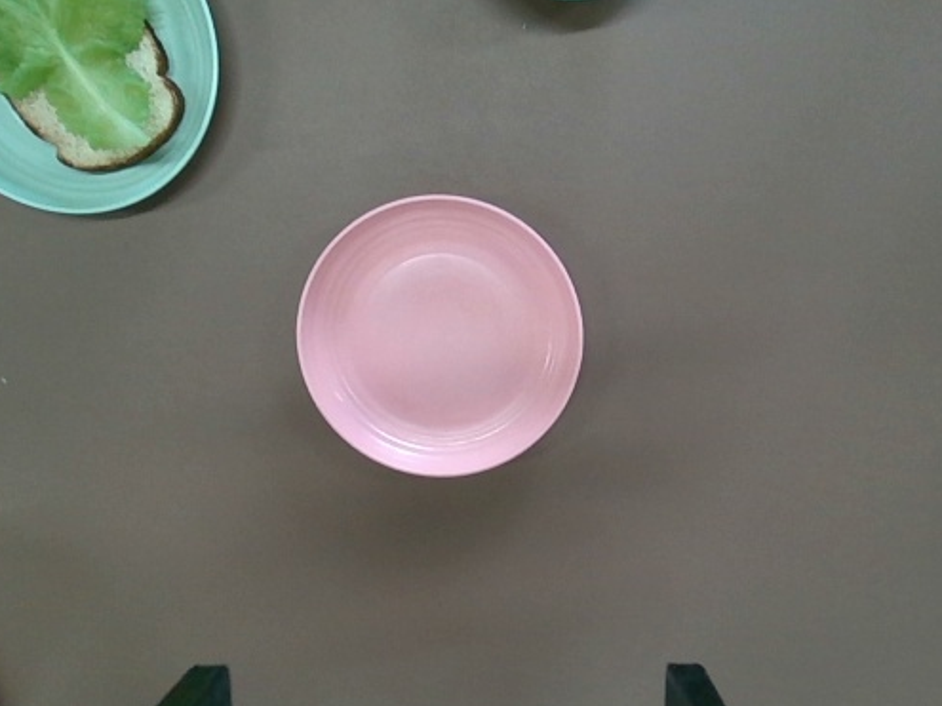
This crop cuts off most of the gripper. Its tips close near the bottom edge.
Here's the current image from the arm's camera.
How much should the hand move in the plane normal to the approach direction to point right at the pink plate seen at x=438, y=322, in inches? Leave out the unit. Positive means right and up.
(-1.3, 3.4)
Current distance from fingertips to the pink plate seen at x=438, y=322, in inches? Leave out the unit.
15.3
